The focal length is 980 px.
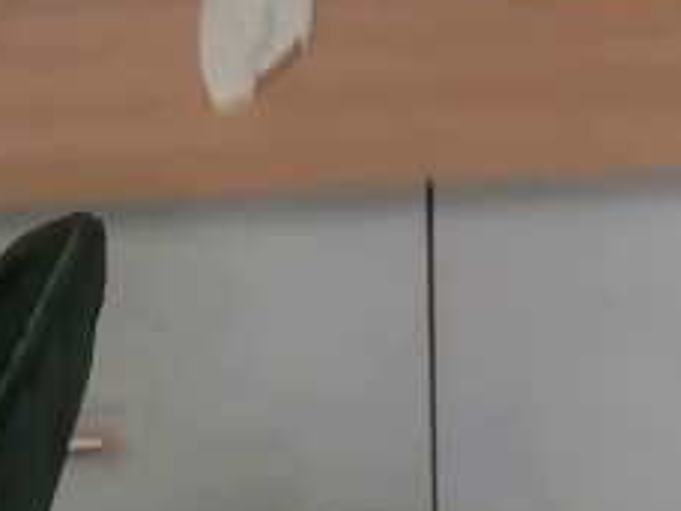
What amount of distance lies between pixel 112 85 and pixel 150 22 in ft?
0.131

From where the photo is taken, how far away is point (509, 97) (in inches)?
12.52

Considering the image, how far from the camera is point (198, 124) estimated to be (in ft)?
1.037

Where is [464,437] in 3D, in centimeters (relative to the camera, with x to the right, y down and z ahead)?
(6.1, 8.9, 47.4)

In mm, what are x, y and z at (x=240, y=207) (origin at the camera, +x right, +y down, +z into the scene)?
(-36, -17, 360)

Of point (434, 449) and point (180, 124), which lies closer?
point (180, 124)

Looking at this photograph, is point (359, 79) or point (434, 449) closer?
point (359, 79)

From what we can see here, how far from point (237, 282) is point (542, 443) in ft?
0.615

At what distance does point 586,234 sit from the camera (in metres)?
0.368

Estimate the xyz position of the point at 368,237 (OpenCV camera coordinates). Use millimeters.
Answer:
(12, -7, 374)

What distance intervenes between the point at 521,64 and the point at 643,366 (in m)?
0.174

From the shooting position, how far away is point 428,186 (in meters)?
0.356

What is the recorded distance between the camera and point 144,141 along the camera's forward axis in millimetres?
313

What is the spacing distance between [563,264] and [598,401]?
0.105 metres

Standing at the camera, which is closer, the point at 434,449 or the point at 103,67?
the point at 103,67

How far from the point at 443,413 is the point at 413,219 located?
0.129m

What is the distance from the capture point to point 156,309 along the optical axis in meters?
0.400

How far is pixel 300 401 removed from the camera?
1.476 feet

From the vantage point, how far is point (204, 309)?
401 mm

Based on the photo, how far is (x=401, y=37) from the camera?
341 millimetres

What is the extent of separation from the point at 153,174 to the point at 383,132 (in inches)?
2.97
